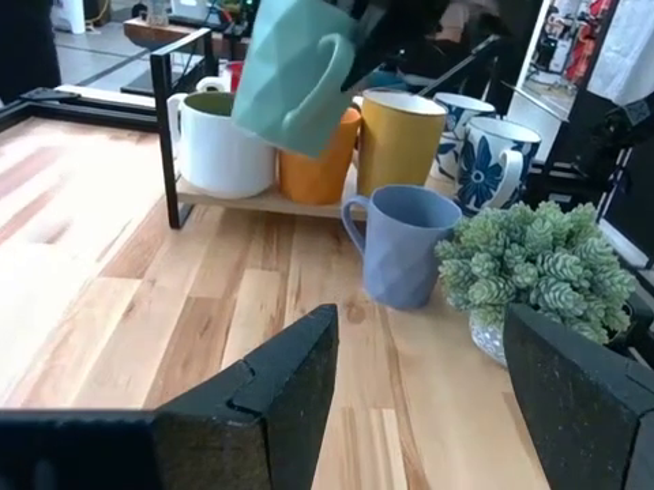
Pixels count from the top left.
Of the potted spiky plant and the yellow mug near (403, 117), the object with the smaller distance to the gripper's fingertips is the potted spiky plant.
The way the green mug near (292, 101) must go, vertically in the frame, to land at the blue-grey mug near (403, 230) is down.
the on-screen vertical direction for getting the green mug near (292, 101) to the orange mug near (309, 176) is down
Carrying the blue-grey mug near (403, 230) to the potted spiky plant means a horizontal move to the right in the frame.
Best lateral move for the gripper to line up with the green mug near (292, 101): left.
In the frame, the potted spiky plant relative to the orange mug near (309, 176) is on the right.
